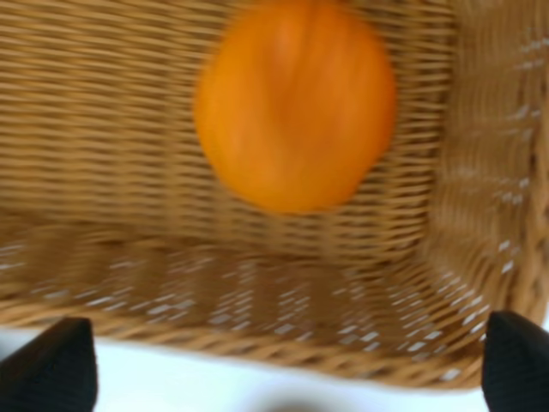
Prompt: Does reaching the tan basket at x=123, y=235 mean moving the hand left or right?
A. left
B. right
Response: A

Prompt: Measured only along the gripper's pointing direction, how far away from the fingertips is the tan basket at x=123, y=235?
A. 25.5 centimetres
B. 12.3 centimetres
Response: B

